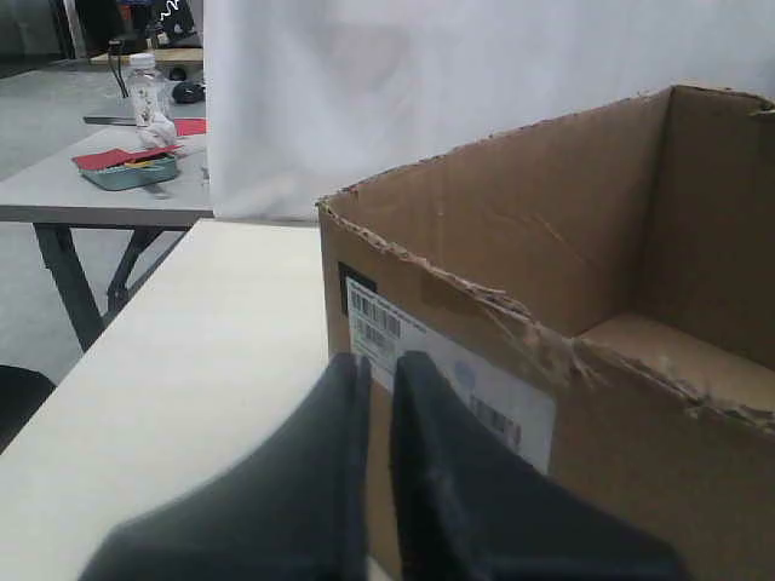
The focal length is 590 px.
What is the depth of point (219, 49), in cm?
59.9
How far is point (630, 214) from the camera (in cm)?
46.1
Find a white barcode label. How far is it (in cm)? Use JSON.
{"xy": [515, 410], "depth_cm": 17.9}
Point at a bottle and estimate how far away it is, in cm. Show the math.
Position in the image: (147, 87)
Edge pixels: (132, 104), (168, 96)
Span in the image = sqrt((168 - 132)^2 + (104 - 96)^2) = 37 px
Actual span: about 6.8 cm
Depth = focal length * actual span / span in the image = 590 * 6.8 / 37 = 108.4 cm
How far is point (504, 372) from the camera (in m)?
0.178
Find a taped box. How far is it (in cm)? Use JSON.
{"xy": [577, 263], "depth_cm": 43.8}
